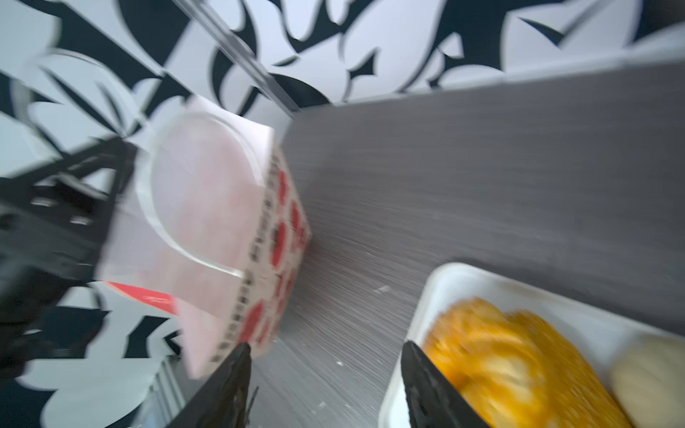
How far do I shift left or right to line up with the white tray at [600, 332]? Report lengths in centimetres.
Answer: Close to 24.7 cm right.
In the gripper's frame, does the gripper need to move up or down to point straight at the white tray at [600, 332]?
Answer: Move down.
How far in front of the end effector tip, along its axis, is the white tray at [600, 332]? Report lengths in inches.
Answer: 3.3 in from the fingertips.
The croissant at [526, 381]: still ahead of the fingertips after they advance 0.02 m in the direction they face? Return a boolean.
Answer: True
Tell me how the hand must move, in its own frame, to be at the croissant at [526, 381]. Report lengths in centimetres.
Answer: Shift 13.4 cm right, 7.5 cm down and 3.3 cm forward.
